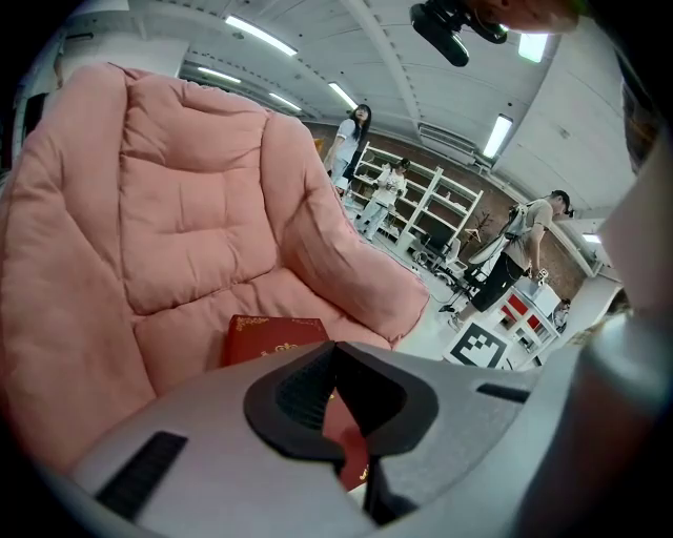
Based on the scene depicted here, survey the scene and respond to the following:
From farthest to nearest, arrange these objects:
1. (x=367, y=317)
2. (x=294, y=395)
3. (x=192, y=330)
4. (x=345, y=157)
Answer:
1. (x=345, y=157)
2. (x=367, y=317)
3. (x=192, y=330)
4. (x=294, y=395)

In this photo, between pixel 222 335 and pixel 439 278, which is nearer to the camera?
pixel 222 335

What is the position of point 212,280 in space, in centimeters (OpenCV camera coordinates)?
(-26.1, 3.3, 29.8)

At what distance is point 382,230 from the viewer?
3.978 meters

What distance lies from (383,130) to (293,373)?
5725mm

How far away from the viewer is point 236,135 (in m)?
0.289

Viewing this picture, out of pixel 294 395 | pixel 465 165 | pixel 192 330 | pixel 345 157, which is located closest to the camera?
pixel 294 395

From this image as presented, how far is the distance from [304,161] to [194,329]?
48.3 cm

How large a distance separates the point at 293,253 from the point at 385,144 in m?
5.061

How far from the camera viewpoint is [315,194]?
406 mm

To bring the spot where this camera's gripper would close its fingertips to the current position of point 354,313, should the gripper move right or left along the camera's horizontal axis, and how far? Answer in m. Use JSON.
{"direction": "right", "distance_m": 0.043}

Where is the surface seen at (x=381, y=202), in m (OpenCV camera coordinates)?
(0.840, -1.095, 2.584)

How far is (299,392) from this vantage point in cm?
6.3

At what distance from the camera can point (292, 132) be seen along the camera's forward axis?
1.281 feet

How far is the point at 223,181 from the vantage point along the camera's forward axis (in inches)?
12.53

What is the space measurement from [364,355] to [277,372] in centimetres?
4.8

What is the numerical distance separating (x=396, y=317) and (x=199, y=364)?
1.299 feet

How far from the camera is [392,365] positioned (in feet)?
0.216

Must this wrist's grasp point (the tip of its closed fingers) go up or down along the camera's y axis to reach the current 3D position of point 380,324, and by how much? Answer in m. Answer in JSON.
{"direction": "down", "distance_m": 0.082}

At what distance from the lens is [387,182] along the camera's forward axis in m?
2.546

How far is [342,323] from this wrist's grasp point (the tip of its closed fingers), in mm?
258

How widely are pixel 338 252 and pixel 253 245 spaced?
216 millimetres

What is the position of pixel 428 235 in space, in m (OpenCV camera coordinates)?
(2.025, -0.620, 3.031)

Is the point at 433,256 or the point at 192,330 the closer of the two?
the point at 192,330

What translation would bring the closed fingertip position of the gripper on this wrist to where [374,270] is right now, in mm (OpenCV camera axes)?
(84, -41, 229)

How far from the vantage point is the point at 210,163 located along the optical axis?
0.901 feet

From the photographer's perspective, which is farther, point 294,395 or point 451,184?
point 451,184
